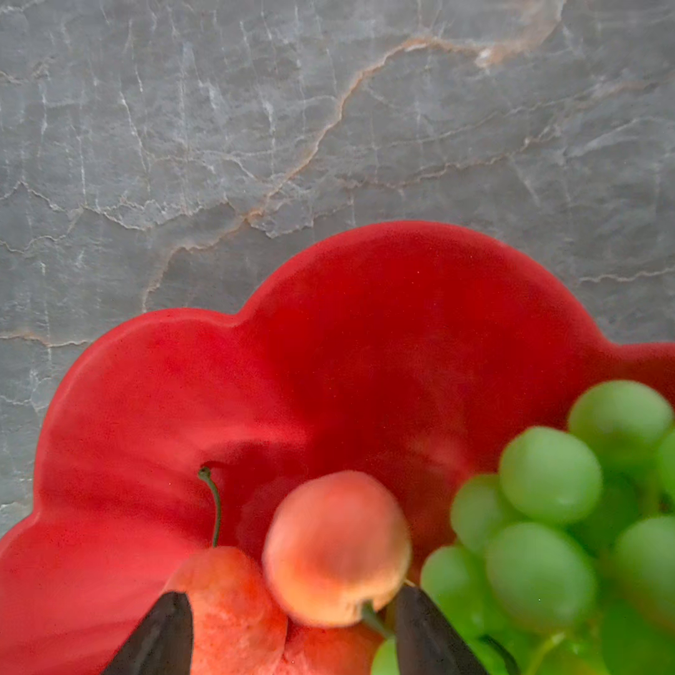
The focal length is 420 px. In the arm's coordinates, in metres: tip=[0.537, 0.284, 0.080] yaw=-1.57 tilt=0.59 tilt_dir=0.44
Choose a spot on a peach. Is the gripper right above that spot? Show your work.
Peach: at (239, 619)
Where the gripper would land: (316, 574)
Gap right in the picture ≈ -0.020 m
Gap up in the picture ≈ -0.012 m
Picture right, in the arm's axes = (cos(yaw), sin(yaw)) = (cos(-1.57), sin(-1.57)) = (0.001, -1.000)
Picture up, in the arm's axes = (-sin(yaw), cos(yaw)) = (1.000, 0.001)
Move = gap right * picture right + gap up * picture up = -0.020 * (0.001, -1.000) + (-0.012) * (1.000, 0.001) = (-0.012, 0.020) m
New position = tip + move = (0.537, 0.284) + (-0.012, 0.020) = (0.525, 0.304) m
Length of the move = sqrt((-0.012)^2 + 0.020^2) = 0.023 m
Lined up (within 0.02 m)? 0.023 >= 0.02, so no
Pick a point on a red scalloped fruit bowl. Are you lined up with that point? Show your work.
Red scalloped fruit bowl: at (410, 344)
Where the gripper would land: (316, 574)
Gap right in the picture ≈ 0.026 m
Gap up in the picture ≈ 0.060 m
Picture right, in the arm's axes = (cos(yaw), sin(yaw)) = (cos(-1.57), sin(-1.57)) = (0.001, -1.000)
Picture up, in the arm's axes = (-sin(yaw), cos(yaw)) = (1.000, 0.001)
Move = gap right * picture right + gap up * picture up = 0.026 * (0.001, -1.000) + 0.060 * (1.000, 0.001) = (0.060, -0.026) m
New position = tip + move = (0.537, 0.284) + (0.060, -0.026) = (0.597, 0.258) m
Length of the move = sqrt(0.060^2 + (-0.026)^2) = 0.065 m
Lined up (within 0.02 m)? 0.065 >= 0.02, so no
